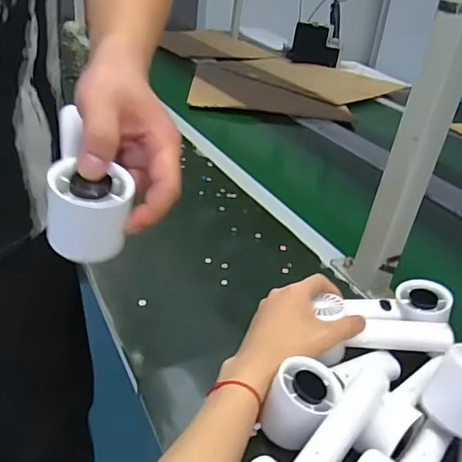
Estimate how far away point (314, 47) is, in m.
1.788
